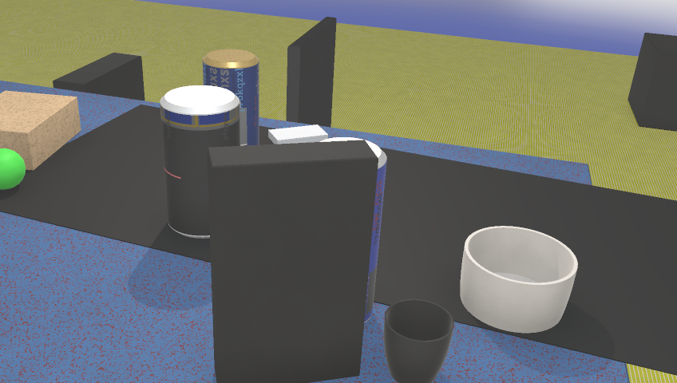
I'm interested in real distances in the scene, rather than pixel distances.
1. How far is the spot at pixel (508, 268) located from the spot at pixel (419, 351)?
17.6 cm
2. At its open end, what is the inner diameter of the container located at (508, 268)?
8.0 cm
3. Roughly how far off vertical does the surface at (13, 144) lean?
0 deg
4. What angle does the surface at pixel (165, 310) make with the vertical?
90 deg
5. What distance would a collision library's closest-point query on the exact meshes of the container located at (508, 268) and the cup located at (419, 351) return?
5.7 cm
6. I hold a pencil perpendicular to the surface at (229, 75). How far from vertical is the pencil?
90 deg
